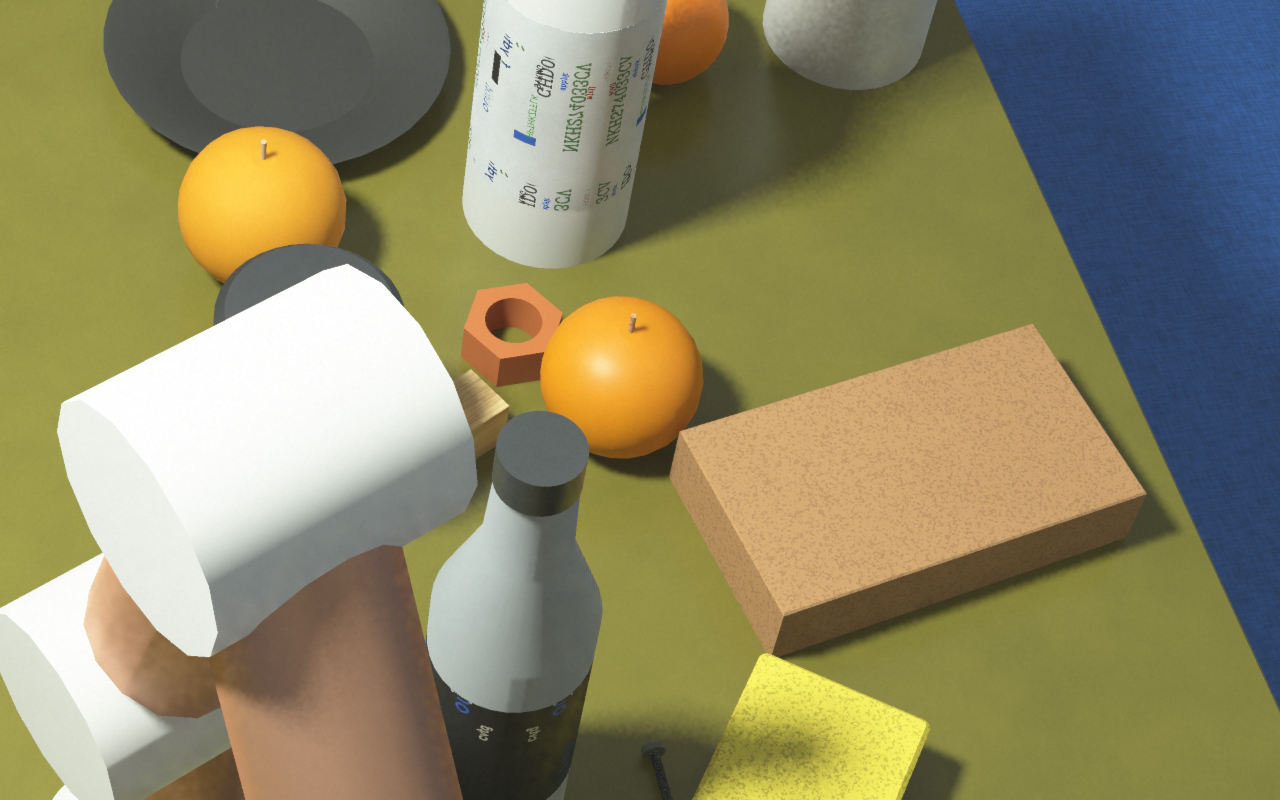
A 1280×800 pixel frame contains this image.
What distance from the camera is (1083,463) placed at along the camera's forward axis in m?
1.13

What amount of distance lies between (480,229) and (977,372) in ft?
0.76

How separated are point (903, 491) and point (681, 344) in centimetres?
11.1

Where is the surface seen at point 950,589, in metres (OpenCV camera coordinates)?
(0.130, 0.079, 1.116)

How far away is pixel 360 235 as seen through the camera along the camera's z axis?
120.2 centimetres

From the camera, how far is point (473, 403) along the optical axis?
112.3 centimetres

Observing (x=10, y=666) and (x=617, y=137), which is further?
(x=617, y=137)

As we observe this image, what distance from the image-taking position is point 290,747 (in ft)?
2.27

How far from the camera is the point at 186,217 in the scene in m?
1.14

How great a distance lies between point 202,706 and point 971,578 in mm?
405

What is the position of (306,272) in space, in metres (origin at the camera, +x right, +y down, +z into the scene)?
(-0.130, -0.050, 1.044)

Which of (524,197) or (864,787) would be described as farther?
(524,197)

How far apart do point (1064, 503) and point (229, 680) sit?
51.0cm

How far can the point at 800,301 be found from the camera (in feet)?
3.98

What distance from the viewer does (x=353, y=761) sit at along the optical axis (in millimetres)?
693

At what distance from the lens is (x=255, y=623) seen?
0.68 metres

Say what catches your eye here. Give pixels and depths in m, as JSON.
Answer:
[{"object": "bolt", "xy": [654, 755], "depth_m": 1.053}, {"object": "nut", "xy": [514, 314], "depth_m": 1.174}]

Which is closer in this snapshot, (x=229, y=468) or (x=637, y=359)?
(x=229, y=468)
